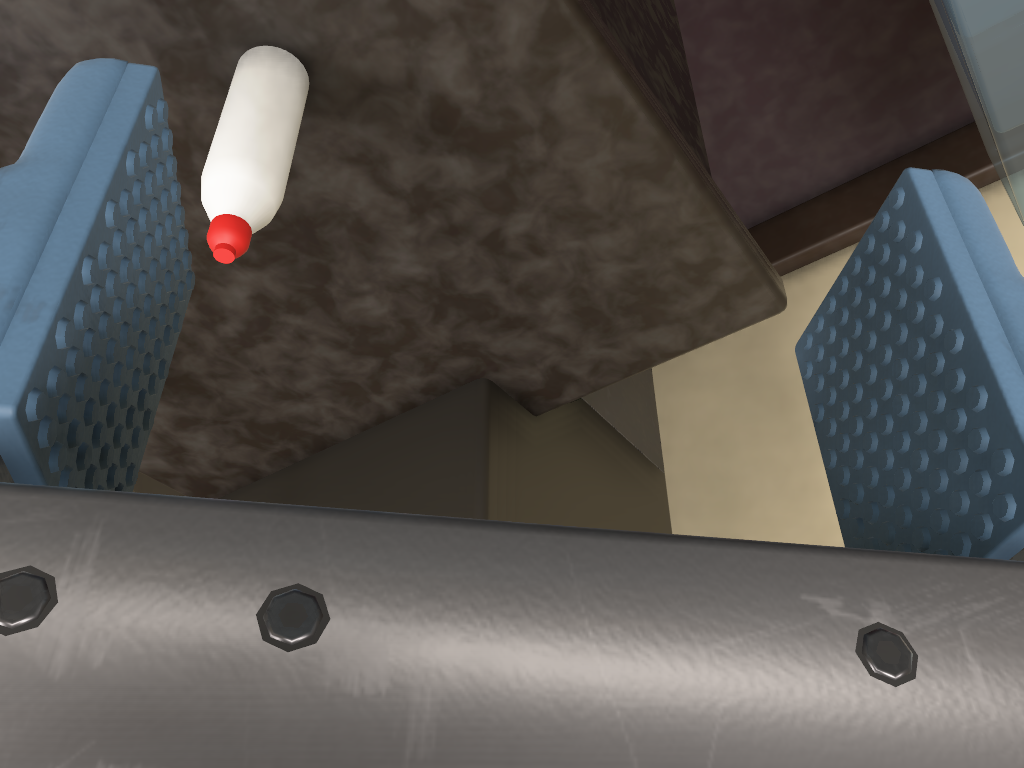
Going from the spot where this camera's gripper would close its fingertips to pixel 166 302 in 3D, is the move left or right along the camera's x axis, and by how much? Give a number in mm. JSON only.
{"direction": "left", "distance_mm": 49}

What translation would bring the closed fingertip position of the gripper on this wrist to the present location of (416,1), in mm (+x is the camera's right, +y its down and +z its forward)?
(-85, -310, 662)

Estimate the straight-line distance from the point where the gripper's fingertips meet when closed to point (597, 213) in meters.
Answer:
0.871

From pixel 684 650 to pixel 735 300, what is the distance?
106.0 centimetres

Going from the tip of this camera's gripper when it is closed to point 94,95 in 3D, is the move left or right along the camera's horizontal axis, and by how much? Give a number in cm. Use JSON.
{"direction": "left", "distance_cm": 4.9}

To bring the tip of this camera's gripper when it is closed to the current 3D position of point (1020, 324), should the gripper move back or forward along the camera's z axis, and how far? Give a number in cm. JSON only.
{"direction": "back", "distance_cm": 2.7}

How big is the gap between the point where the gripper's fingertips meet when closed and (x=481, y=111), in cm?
78.8

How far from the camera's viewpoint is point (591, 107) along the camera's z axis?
0.876 m

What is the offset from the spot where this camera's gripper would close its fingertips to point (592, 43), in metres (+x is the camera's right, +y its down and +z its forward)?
(0.071, -0.286, 0.695)

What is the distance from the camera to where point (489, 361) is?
1.176 m

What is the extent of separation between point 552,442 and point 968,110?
1173 millimetres

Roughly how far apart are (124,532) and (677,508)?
1.819 meters

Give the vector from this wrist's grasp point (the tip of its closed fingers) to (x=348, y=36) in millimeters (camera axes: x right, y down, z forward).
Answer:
(-149, -289, 687)

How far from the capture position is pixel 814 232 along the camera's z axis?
1919 mm

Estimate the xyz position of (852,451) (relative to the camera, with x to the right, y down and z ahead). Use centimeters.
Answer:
(4.7, 0.9, 12.6)

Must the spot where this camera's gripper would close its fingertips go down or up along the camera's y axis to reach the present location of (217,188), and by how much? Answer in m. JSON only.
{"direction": "up", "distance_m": 0.131}

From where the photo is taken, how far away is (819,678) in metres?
0.066

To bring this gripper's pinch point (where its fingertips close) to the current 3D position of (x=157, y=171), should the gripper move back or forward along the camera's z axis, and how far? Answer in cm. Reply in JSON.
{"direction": "back", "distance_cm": 1.8}

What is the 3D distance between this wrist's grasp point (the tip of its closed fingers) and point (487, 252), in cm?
90.5

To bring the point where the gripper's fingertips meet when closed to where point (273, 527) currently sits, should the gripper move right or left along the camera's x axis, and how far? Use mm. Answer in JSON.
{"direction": "left", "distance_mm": 19}
